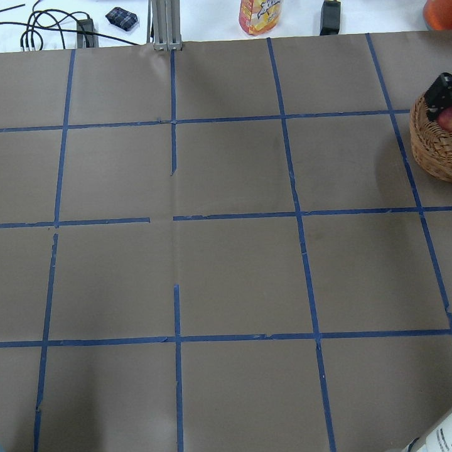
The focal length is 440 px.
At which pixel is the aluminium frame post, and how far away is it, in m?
(166, 14), 0.975 m
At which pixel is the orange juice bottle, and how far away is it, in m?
(255, 17), 1.161 m
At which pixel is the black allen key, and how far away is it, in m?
(16, 7), 1.285 m
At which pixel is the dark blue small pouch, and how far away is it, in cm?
(124, 20), 120.6 cm
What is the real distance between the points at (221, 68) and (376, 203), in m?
0.466
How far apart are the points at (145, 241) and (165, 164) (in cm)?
18.2
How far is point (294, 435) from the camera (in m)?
0.709
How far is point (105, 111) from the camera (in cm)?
100.4
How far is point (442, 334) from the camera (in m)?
0.769
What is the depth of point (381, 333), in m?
0.771
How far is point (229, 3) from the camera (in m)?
1.229
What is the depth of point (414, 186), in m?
0.886
